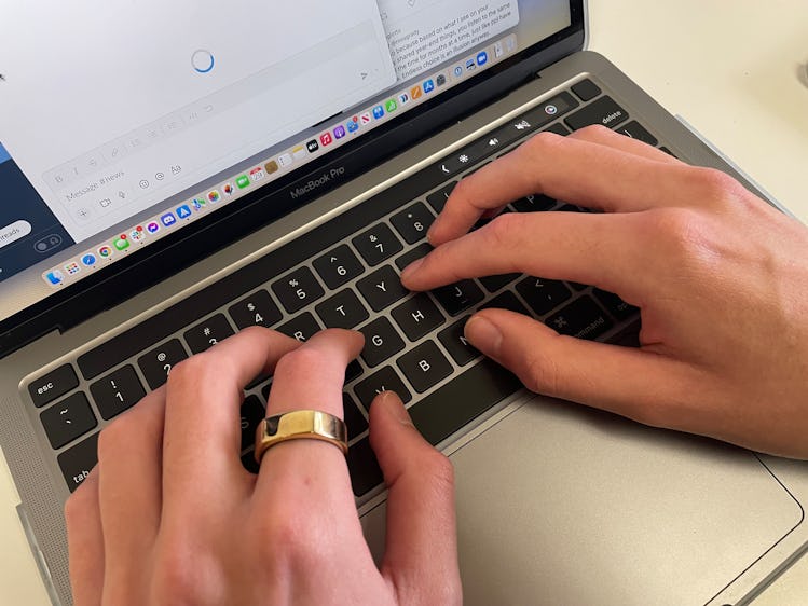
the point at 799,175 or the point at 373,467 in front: the point at 373,467
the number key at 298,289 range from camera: 36.6 centimeters
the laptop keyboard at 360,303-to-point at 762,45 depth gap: 8.1 centimeters
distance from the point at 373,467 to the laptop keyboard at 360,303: 6.1 centimeters
